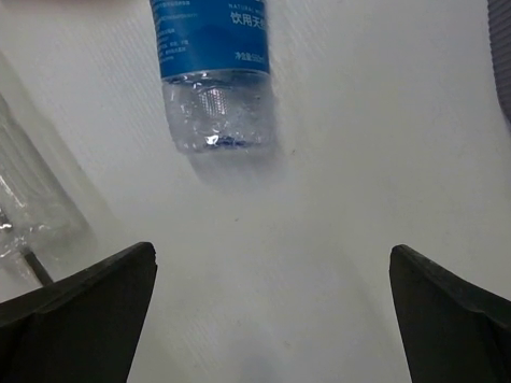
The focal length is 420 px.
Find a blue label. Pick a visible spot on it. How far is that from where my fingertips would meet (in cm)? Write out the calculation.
Where the fingertips would meet: at (270, 253), depth: about 14.9 cm
Blue label: at (207, 2), depth: about 23.2 cm
Forward = object depth - fingertip depth = 23.2 - 14.9 = 8.3 cm
Right of the fingertips: about -3.8 cm
Down from the fingertips: about -12.8 cm
Straight-line distance = sqrt(forward^2 + right^2 + down^2) = sqrt(8.3^2 + (-3.8)^2 + (-12.8)^2) = 15.7 cm
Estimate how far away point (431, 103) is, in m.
0.30
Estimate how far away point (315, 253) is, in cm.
30.5
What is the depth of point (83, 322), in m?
0.10
